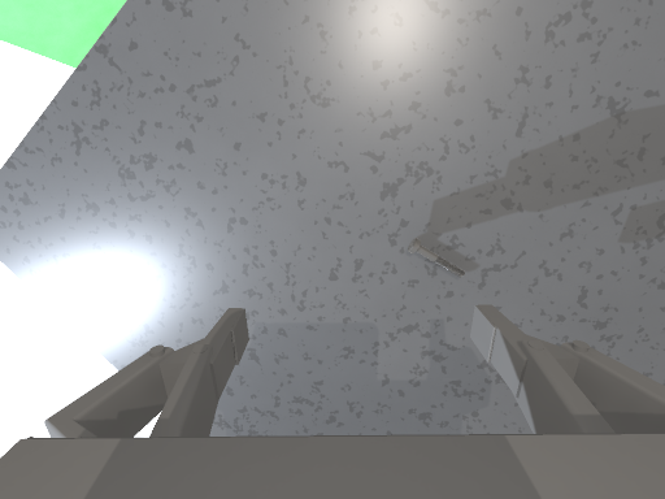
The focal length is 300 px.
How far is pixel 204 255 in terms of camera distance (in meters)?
0.20

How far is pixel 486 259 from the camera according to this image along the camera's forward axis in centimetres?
18.9

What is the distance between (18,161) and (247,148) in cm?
15.4

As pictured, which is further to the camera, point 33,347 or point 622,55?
point 33,347

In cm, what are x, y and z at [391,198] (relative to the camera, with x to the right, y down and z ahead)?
(3.6, -3.1, 18.4)

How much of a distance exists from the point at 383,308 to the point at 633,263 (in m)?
0.15

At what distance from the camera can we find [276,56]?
0.561 ft

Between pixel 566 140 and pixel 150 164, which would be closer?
pixel 566 140

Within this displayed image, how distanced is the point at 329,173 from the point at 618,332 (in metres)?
0.21

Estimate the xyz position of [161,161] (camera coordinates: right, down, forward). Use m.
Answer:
(-0.107, -0.055, 0.191)

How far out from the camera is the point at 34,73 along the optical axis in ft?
3.43

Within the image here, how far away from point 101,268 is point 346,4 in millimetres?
228

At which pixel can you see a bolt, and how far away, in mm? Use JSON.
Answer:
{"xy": [434, 257], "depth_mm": 184}

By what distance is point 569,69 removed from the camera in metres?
0.16

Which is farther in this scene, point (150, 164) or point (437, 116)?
point (150, 164)

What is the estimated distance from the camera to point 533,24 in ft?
0.52

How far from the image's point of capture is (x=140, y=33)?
174 mm

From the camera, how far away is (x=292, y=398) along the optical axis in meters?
0.23
